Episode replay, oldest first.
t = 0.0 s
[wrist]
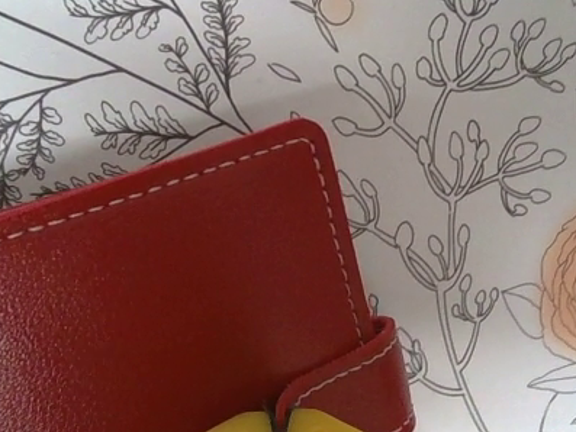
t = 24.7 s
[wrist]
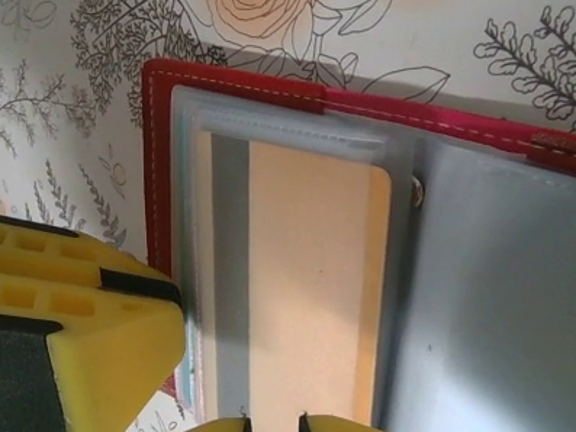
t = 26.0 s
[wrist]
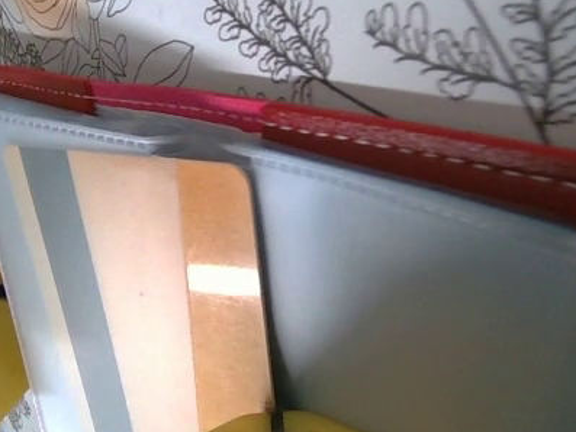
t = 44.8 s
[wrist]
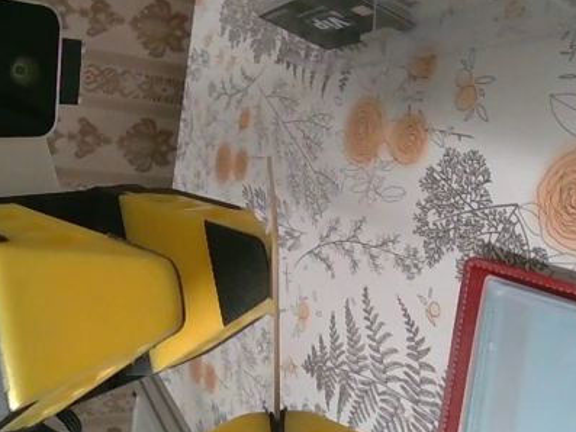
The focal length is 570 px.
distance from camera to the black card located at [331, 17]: 0.316 m.
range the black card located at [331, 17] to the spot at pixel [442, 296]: 0.162 m.
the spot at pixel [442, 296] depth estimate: 0.276 m.
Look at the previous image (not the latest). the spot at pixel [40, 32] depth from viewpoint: 0.128 m.
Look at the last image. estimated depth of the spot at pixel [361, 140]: 0.340 m.
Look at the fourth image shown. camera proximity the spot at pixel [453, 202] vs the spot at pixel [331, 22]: The spot at pixel [453, 202].
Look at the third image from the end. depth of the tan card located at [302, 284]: 0.123 m.
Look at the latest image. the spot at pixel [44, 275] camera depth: 0.111 m.
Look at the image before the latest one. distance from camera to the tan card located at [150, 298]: 0.095 m.
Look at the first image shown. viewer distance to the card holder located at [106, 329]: 0.085 m.
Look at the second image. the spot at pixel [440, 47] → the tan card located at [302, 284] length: 0.055 m.
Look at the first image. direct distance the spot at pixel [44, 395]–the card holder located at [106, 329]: 0.013 m.
